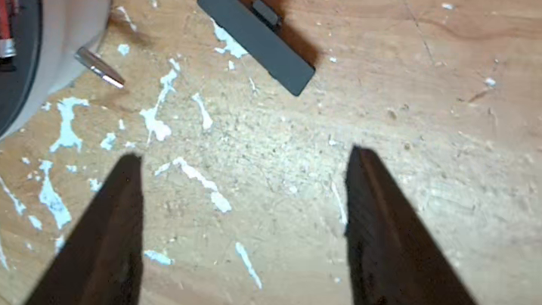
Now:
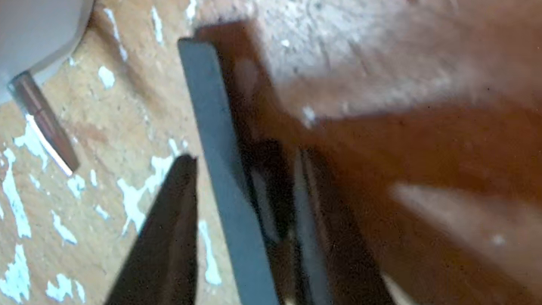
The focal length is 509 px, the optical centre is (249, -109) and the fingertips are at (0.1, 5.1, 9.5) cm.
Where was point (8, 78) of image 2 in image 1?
[76, 53]
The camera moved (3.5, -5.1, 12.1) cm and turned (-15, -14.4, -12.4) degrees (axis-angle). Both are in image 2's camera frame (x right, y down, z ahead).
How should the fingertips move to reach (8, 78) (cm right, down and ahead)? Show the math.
Match in image 1: (76, 53)
Lens distortion: small
With the camera's turn undone = (76, 53) rotated by (15, 14.4, 12.4) degrees = (200, -113)
Disparity in x = 200 - 8 = 192 px
Pixels from centre = 200 - 249 = -49 px
Depth = (focal length · move right - pixels from centre · move ahead) / disparity = (509 · 3.5 - (-49) · 12.1) / 192 = (1781.5 - (-592.9)) / 192 = 2374.4 / 192 = 12.4 cm
Right of the camera ≈ -5.8 cm
Down from the camera ≈ 4.2 cm
Offset = (right, down, depth) - fingertips = (-5.8, 4.2, 12.4) - (0.1, 5.1, 9.5) = (-5.9, -0.9, 2.9) cm
Between the fingers? no
